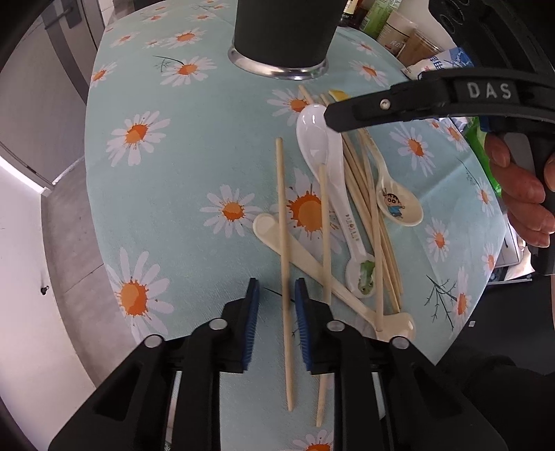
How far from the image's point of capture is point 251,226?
0.14 metres

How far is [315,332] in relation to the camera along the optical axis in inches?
2.99

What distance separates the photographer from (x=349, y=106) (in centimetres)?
10.0

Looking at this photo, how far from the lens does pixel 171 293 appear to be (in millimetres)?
121

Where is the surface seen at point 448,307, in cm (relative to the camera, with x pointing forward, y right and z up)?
(15.0, 16.4, -7.3)

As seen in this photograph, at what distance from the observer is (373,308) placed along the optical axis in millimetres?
139

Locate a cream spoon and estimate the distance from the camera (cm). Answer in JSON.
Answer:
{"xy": [312, 263], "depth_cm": 13.9}

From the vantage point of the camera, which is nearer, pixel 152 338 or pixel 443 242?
pixel 152 338

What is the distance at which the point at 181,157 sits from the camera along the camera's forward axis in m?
0.14

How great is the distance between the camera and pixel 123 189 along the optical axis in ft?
0.43

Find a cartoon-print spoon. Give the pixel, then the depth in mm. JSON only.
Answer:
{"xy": [399, 204], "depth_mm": 159}

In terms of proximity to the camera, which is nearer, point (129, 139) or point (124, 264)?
point (124, 264)

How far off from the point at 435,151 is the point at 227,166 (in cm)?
24.0

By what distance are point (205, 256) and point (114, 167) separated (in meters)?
0.11

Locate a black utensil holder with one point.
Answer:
(282, 32)

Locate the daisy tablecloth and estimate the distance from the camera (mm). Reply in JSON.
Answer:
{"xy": [166, 180], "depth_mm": 137}

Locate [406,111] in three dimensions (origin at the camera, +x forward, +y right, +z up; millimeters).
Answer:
(74, 58, 55)

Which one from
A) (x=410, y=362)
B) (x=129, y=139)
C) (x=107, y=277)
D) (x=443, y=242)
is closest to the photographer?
(x=410, y=362)

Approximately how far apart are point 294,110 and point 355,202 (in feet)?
0.33

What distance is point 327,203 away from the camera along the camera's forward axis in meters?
0.15

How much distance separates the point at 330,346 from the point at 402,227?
133 mm
